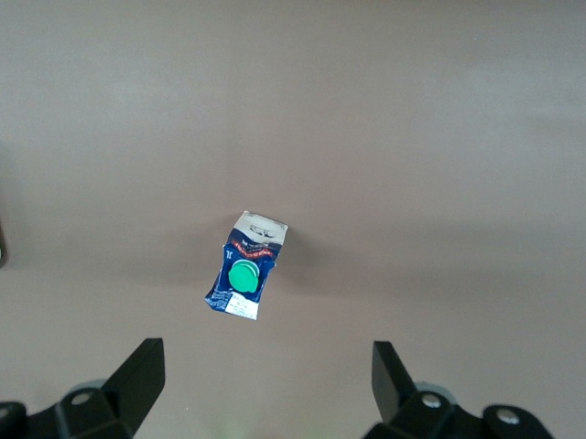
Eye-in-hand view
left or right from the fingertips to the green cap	Left.
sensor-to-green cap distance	38.3 centimeters.
